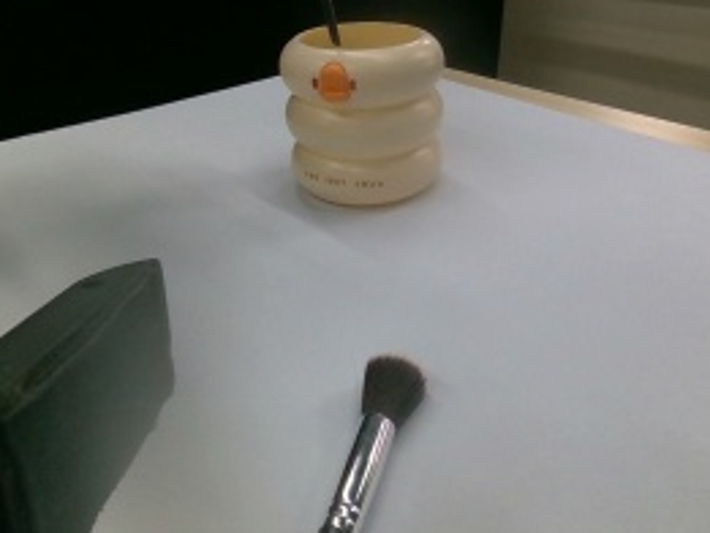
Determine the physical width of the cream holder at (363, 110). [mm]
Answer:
97
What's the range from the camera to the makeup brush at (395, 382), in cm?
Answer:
22.8
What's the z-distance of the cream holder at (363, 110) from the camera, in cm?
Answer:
34.5
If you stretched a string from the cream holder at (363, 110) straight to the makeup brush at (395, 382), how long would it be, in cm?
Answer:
17.7
